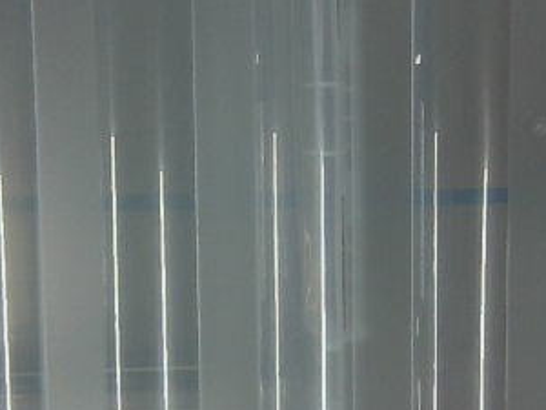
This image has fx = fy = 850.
Guess how far the spot at (168, 0) is from the lens. (Unit: mm) Digits only.
495

Distance of the spot at (164, 152) from the lens? (Unit: mm) Digits only.
506

Distance of the spot at (512, 68) relative to the spot at (168, 0)? (Unit: mm) Digits only.
210

